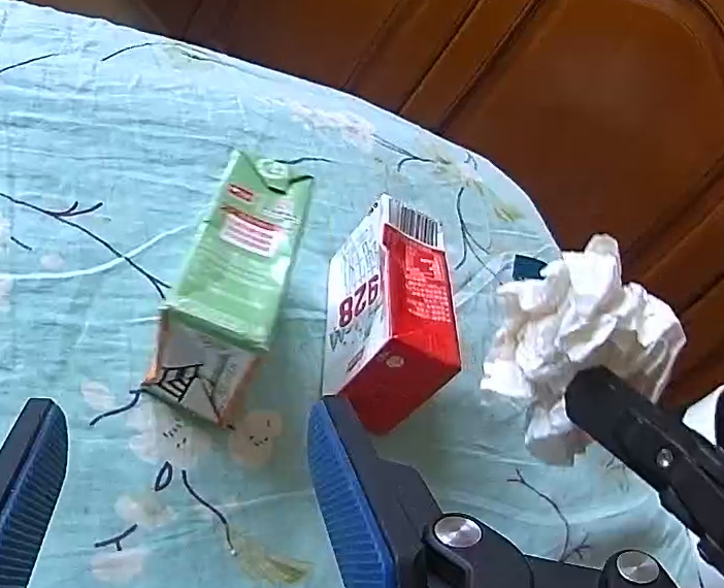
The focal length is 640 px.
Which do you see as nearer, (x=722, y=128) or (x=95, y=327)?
(x=95, y=327)

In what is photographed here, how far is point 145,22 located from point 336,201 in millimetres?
1022

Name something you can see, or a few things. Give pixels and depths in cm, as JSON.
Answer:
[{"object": "green drink carton", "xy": [233, 285], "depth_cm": 18.3}, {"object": "white wad", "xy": [584, 341], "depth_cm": 18.7}]

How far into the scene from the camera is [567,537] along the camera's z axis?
0.892 ft

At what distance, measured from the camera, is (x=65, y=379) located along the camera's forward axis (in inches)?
7.09

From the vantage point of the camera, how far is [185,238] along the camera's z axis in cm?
24.6

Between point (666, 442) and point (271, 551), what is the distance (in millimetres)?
124

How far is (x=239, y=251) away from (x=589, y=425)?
0.121 meters

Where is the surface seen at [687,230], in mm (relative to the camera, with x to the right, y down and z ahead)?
(390, -64, 678)

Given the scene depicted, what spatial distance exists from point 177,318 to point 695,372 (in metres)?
0.722

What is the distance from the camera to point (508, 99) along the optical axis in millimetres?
774

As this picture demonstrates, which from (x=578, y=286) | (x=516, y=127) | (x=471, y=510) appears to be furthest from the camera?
(x=516, y=127)

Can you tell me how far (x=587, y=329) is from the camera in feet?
0.612

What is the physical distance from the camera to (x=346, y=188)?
0.332 metres

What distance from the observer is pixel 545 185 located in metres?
0.776

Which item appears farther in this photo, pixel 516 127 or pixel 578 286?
pixel 516 127

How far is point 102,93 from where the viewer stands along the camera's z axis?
0.874ft

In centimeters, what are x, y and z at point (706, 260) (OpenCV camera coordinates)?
(41.2, -3.0, 67.0)
